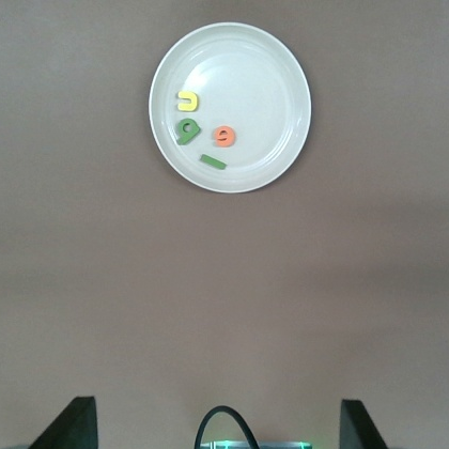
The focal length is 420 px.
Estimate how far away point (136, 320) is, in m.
0.631
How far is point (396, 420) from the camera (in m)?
0.693
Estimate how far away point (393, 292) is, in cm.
61.3
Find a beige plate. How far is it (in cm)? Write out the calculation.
Position in the image: (268, 75)
Edges: (229, 22), (229, 192)
Apparent size = 192 - 22 = 170 px
Physical size ~ 19.9 cm
Depth = focal length * physical size / apparent size = 420 * 19.9 / 170 = 49.2 cm
